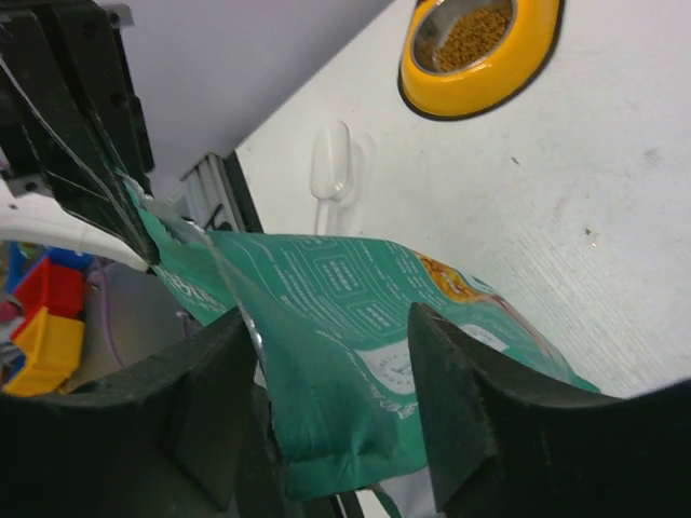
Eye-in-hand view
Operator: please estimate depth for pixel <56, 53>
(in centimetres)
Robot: Pixel <56, 53> has a depth from the camera of 19.4 centimetres.
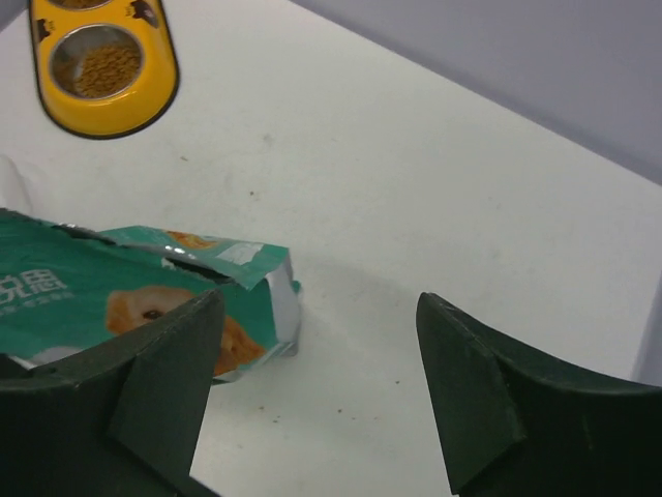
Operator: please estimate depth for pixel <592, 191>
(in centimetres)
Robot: Pixel <592, 191> has a depth from the camera of 63.6 centimetres.
